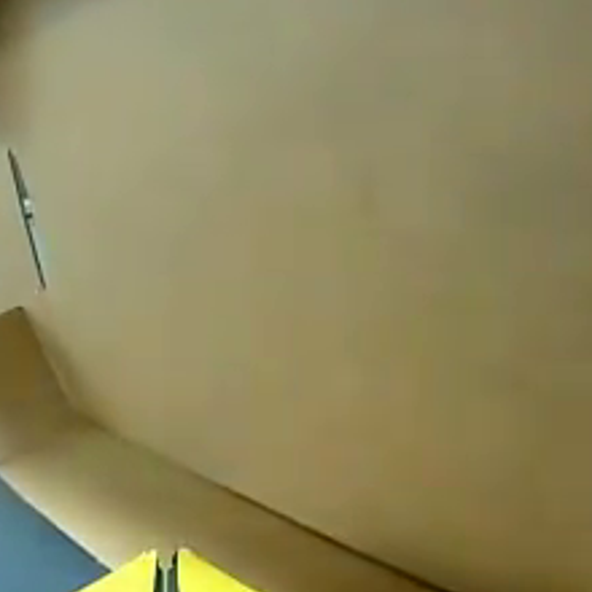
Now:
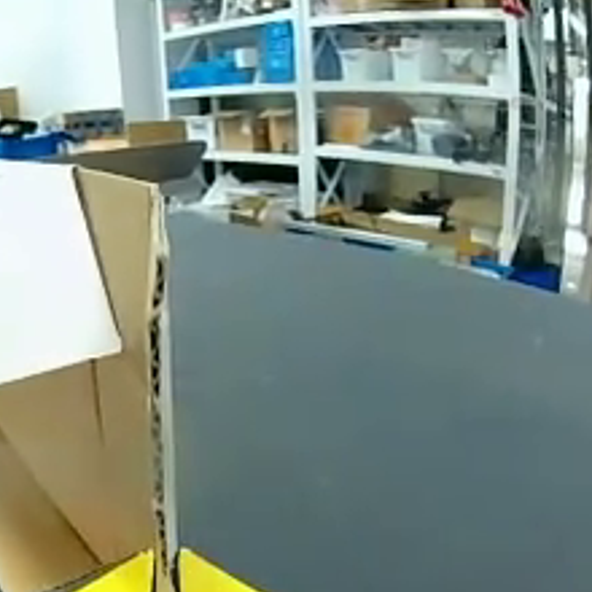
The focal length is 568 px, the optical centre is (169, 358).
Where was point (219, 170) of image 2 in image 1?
hidden
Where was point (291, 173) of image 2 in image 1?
hidden
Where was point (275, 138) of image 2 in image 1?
hidden
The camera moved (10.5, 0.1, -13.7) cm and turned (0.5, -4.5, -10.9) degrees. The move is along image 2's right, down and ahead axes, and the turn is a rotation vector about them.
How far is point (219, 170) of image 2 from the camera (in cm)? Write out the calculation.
Same point in image 1: hidden, so can't triangulate
Depth ≈ 380.8 cm
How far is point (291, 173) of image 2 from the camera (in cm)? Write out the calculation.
Same point in image 1: hidden, so can't triangulate
Depth ≈ 342.4 cm
